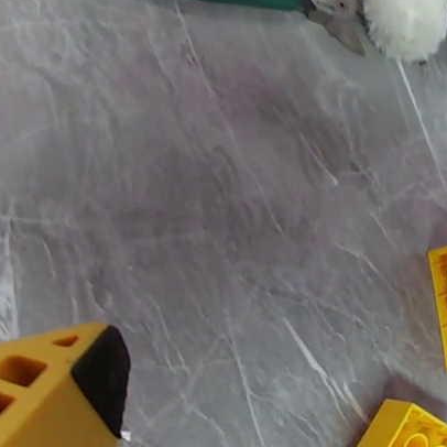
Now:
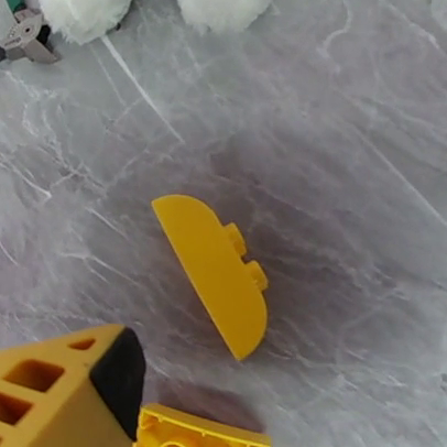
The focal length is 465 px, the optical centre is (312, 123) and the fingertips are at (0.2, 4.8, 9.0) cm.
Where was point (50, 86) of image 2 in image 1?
[347, 73]
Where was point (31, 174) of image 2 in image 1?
[319, 152]
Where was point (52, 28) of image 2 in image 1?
[370, 22]
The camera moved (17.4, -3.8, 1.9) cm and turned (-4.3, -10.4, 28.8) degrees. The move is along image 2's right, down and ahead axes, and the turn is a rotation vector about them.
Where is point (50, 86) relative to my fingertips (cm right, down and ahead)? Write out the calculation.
Match in image 1: (347, 73)
Lens distortion: too large to triangulate
Depth by eye ≈ 20.7 cm
Right of the camera ≈ -13.4 cm
Down from the camera ≈ -1.9 cm
From the fingertips = (right, down, depth) - fingertips = (-13.4, -1.9, 20.7) - (0.2, 4.8, 9.0) = (-13.6, -6.7, 11.7) cm
Between the fingers? no
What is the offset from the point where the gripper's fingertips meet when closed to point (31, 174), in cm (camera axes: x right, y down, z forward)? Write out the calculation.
Match in image 1: (319, 152)
Lens distortion: too large to triangulate
Depth by eye ≈ 18.6 cm
Right of the camera ≈ -13.2 cm
Down from the camera ≈ 2.4 cm
From the fingertips = (right, down, depth) - fingertips = (-13.2, 2.4, 18.6) - (0.2, 4.8, 9.0) = (-13.4, -2.4, 9.6) cm
Between the fingers? no
